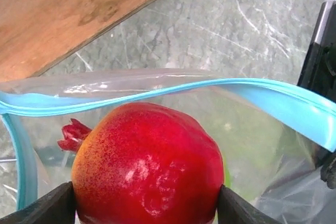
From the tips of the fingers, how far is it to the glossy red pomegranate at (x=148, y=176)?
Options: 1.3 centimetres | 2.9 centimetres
2.9 centimetres
